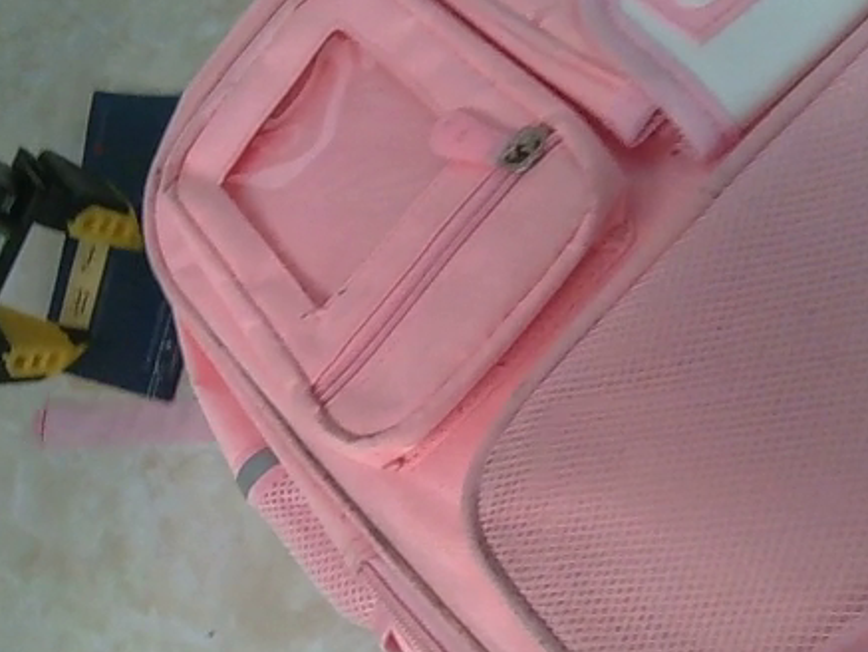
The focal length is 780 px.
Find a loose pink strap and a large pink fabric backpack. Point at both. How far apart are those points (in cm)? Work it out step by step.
Loose pink strap: pixel (108, 424), depth: about 47.6 cm
Large pink fabric backpack: pixel (821, 430), depth: about 16.5 cm
Gap in the image plane: about 29.3 cm
Depth gap = 47.6 - 16.5 = 31.1 cm
Straight-line distance = sqrt(gap in the image plane^2 + depth gap^2) = sqrt(29.3^2 + 31.1^2) = 42.7 cm
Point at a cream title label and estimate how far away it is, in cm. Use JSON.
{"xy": [82, 285], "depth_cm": 48.3}
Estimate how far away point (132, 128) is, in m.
0.515
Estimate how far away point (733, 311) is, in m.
0.182
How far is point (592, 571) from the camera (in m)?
0.182
